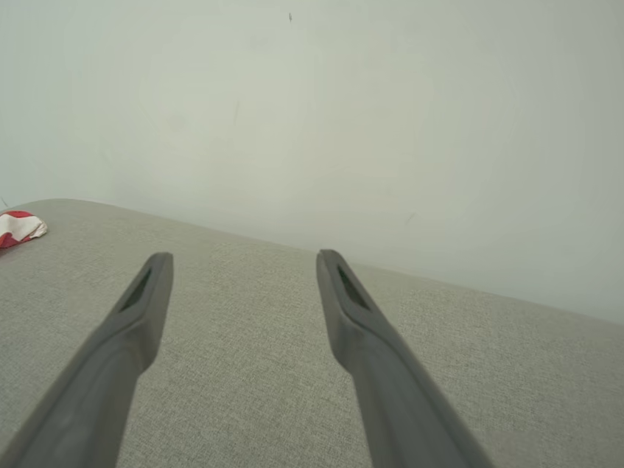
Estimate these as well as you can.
Q1. How much farther from the camera is pixel x=3, y=14 than pixel x=337, y=320?
A1. 54.6 cm.

Q2. Could you figure out which of pixel x=524, y=231 and pixel x=373, y=416 is farther away?
A2. Pixel x=524, y=231.

Q3. depth from camera for pixel x=376, y=413
A3. 7.1 cm.

